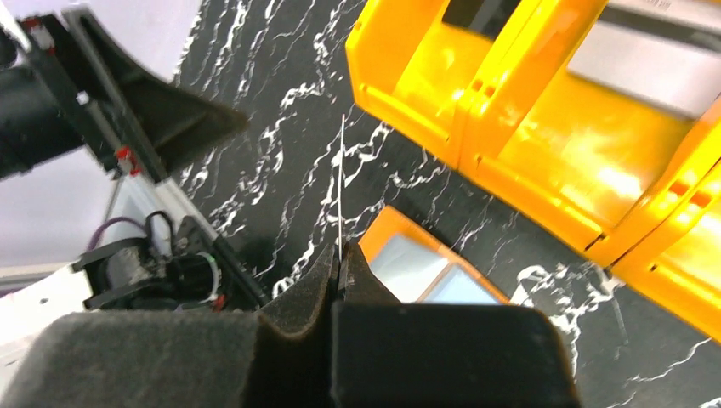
Please determine how far apart the thin credit card @ <341, 183> and the surface at <221, 275> are. Tell me briefly.
=> They're about 8.6 inches apart.
how far away is the surface at <622, 78> from the camera in this shot
Tell me briefly.
=> 9.6 inches, roughly.
Compare the surface at <221, 275> with the silver-grey card @ <633, 68>: which one is closer to the camera? Tell me briefly.
=> The closer one is the silver-grey card @ <633, 68>.
Is the surface at <662, 243> nearer the camera than the thin credit card @ <341, 183> is? Write 1 for yes and 0 for no.
=> 1
